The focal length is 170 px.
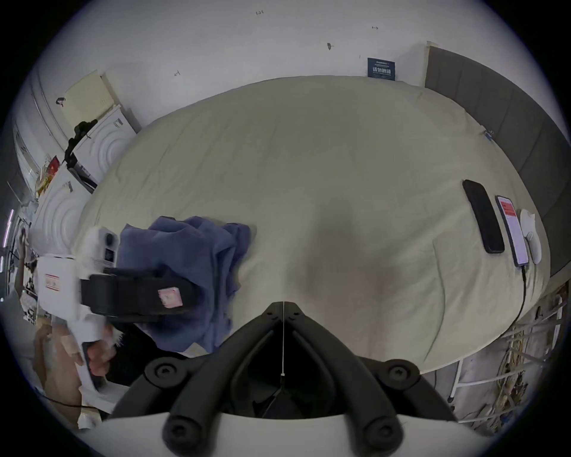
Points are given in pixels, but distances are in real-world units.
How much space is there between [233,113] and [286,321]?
1.951 ft

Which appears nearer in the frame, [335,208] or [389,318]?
[389,318]

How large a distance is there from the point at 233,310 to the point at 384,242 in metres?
0.200

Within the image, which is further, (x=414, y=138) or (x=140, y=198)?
(x=140, y=198)

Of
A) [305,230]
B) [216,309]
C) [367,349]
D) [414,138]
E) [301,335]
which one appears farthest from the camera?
[414,138]

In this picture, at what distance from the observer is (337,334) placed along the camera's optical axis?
0.485 ft

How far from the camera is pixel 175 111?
85.9 centimetres

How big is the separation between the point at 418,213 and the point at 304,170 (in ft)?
0.614

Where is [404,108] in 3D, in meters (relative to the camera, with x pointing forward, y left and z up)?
(0.338, -0.359, 0.365)

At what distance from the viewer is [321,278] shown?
7.07 inches

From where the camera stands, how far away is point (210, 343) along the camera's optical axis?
6.02 inches

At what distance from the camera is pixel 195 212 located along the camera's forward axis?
0.259 metres

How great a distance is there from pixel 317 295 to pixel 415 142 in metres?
0.364

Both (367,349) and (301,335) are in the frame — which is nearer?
(301,335)

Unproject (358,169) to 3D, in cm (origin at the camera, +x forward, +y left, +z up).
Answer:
(24.4, -11.7, 9.5)

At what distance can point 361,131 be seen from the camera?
11.60 inches

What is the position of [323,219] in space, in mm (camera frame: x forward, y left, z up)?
(213, -49, 12)

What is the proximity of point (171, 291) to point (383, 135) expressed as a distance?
42.8cm

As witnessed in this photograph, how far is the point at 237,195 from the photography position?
0.259m

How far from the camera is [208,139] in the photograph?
37.9 cm

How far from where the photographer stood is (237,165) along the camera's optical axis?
295mm

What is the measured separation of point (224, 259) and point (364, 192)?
209 millimetres

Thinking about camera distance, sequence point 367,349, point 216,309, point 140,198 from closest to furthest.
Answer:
point 367,349 < point 216,309 < point 140,198
